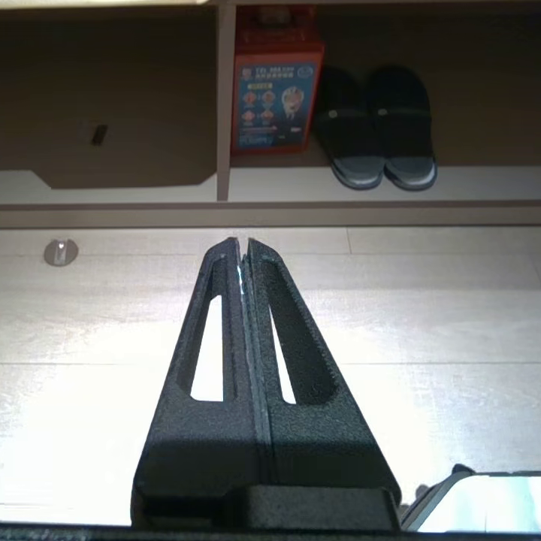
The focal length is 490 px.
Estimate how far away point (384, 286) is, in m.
0.807
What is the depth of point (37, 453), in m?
0.684
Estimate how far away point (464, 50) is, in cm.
97.4
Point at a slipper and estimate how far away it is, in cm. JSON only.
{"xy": [345, 134], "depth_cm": 82.6}
